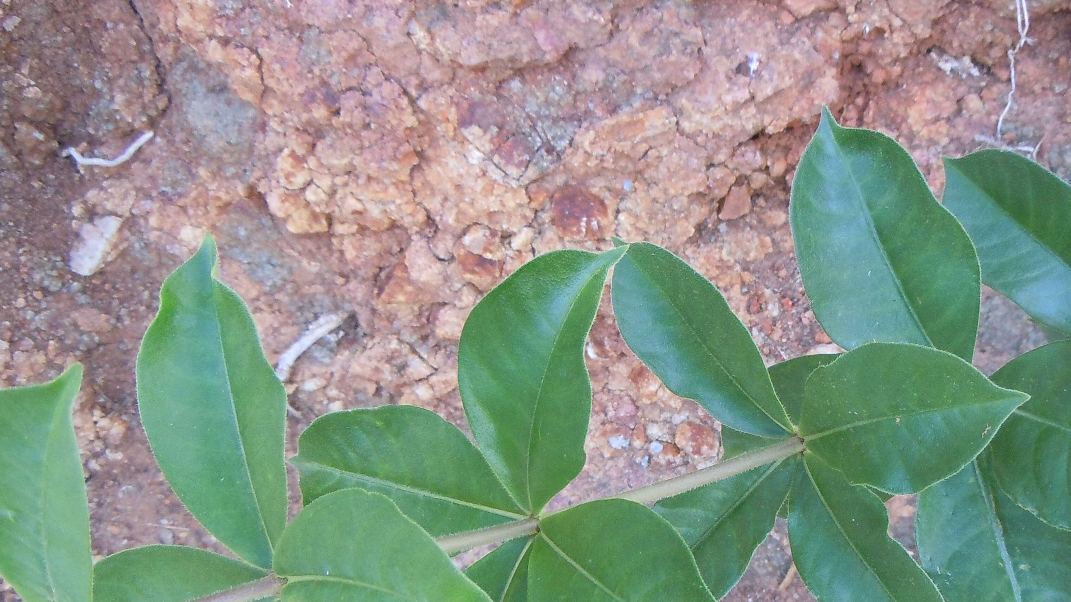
Q: depth from camera for the thin white twig near 105,162
A: 40.2 cm.
Q: What's the depth to pixel 434,34?
A: 36.5 cm.
Q: Say whether pixel 382,51 sits closer to the lens than pixel 371,382 does.
A: Yes.
Q: Camera distance of pixel 0,339?
A: 40.8 cm.
